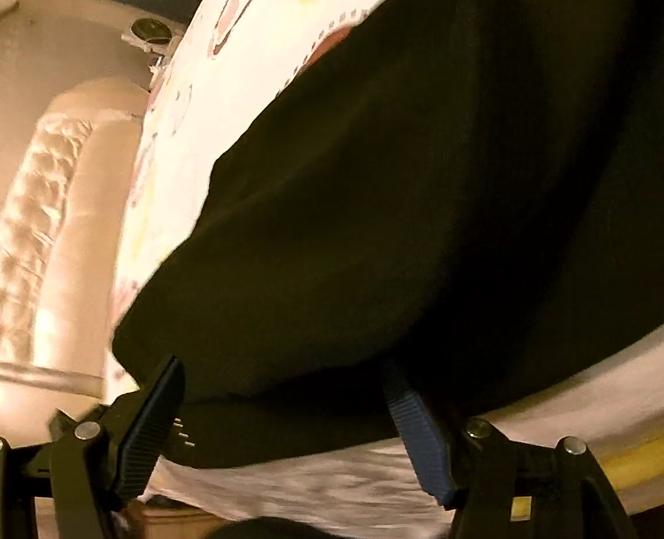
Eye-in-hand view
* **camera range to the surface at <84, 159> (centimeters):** 118.2
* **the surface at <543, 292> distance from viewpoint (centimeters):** 9.7
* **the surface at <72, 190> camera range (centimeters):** 110.0
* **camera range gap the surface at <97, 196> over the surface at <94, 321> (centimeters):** 19.8
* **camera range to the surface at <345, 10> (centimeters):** 21.5
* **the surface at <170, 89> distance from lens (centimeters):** 99.9
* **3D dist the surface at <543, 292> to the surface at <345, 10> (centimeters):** 23.6
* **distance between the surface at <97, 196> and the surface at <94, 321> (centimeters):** 51.8
